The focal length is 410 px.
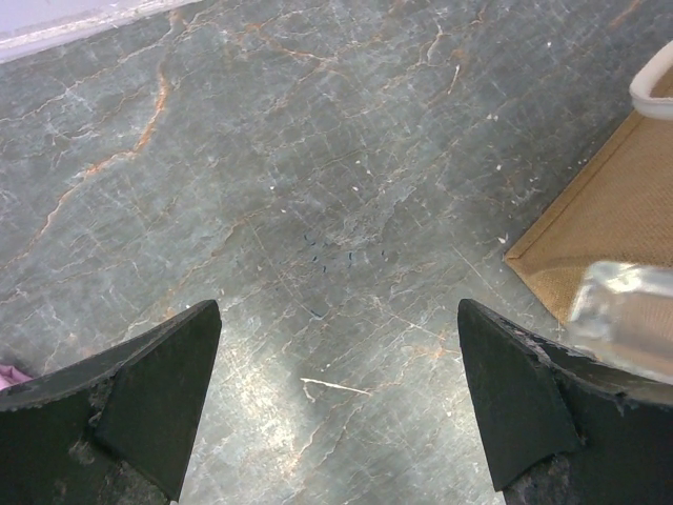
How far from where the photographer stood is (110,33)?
1.228 ft

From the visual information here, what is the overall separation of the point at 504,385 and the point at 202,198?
1.089 feet

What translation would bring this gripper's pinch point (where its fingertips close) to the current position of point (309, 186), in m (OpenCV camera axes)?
(-0.029, -0.081, 0.243)

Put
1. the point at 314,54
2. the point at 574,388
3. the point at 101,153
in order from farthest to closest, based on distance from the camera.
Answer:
the point at 314,54, the point at 101,153, the point at 574,388

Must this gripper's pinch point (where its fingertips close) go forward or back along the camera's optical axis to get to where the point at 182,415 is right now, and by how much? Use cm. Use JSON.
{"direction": "back", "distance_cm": 3.5}

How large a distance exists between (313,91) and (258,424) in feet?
1.045

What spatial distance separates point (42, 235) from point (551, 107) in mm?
511

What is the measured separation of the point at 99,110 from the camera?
0.369m

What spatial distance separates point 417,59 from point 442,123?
0.230 ft

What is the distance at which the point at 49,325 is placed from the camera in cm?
35.3

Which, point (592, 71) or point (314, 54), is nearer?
point (314, 54)

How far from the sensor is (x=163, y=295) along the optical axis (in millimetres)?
368

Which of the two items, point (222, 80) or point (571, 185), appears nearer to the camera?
point (222, 80)

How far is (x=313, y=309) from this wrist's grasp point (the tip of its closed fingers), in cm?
24.0

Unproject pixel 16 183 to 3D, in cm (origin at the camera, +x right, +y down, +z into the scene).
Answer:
(-28.7, -6.0, 35.6)

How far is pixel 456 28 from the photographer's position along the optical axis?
423 mm

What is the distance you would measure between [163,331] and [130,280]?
29.2cm

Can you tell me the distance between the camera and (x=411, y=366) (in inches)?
15.57

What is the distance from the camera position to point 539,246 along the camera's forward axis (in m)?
0.410

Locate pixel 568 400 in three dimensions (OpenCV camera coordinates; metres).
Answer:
(0.042, 0.028, 0.076)

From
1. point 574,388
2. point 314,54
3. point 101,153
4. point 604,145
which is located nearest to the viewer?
point 574,388

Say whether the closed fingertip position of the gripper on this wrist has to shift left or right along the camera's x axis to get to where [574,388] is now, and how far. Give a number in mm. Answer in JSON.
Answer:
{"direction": "right", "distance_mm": 45}

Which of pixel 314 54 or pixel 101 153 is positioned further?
pixel 314 54

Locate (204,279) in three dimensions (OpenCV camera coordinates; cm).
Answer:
(-12.6, 2.5, 37.3)

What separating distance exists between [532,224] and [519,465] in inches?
14.52

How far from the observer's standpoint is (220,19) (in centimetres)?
38.9

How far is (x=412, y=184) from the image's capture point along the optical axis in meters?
0.407
